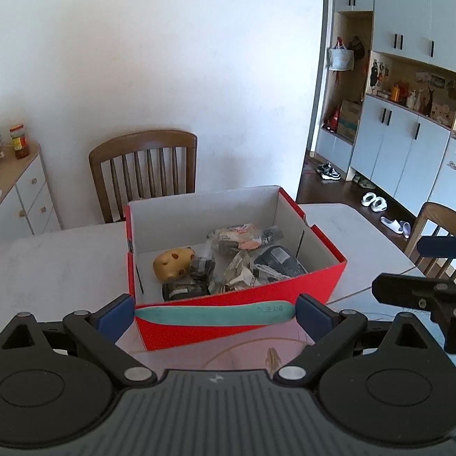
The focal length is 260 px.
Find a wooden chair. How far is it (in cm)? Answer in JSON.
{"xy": [151, 140], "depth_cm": 99.4}
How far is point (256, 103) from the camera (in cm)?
107.1
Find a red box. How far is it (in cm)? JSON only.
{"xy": [330, 277], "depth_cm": 32.2}
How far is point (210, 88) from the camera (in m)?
0.98
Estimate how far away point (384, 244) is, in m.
0.52
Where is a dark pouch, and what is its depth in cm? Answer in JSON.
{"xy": [279, 265], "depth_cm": 39.5}
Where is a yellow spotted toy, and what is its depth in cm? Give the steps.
Location: (172, 263)
Endpoints: (153, 269), (193, 258)
Apparent size = √((193 - 153)² + (269 - 258)²) = 41 px
True size ≈ 6.6 cm
Distance = focal length × true size / apparent size = 260 × 6.6 / 41 = 41.9 cm
